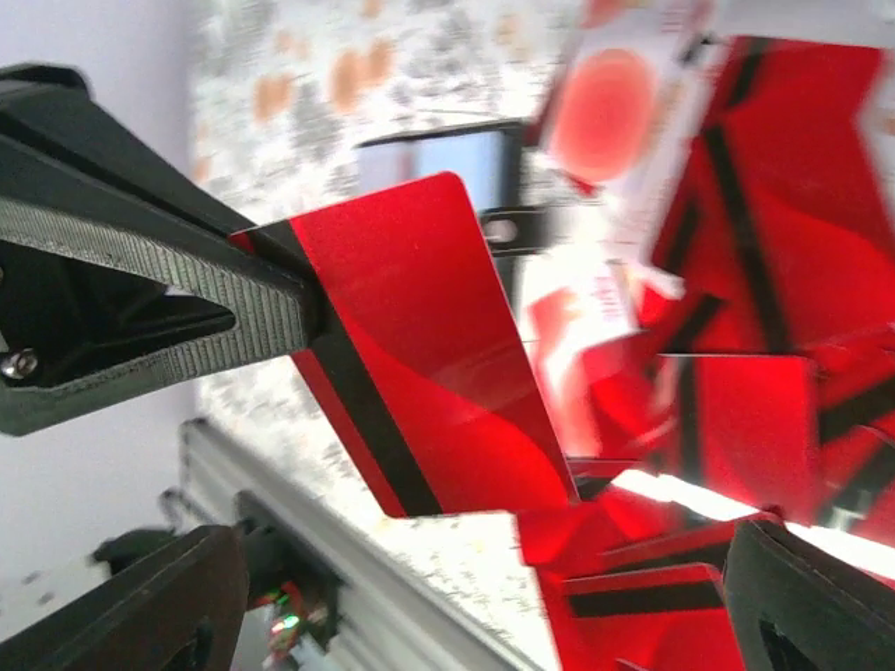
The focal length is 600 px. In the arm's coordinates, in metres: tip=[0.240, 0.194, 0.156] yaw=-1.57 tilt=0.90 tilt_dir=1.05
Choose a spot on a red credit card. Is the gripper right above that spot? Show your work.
Red credit card: pixel (413, 366)
Going straight down, the gripper lands at: (828, 431)
Error right in the image: about -0.036 m
Error up in the image: about 0.027 m
Image right, in the arm's axes = (cos(yaw), sin(yaw)) = (cos(-1.57), sin(-1.57)) = (0.001, -1.000)
Image up, in the arm's axes = (-sin(yaw), cos(yaw)) = (1.000, 0.001)
Move = error right * image right + error up * image up = -0.036 * (0.001, -1.000) + 0.027 * (1.000, 0.001) = (0.027, 0.036) m
Goal = tip + move = (0.240, 0.194) + (0.027, 0.036) = (0.267, 0.230) m
Length of the move = sqrt(0.027^2 + 0.036^2) = 0.045 m
Lined up (within 0.02 m)? 0.045 >= 0.02, so no
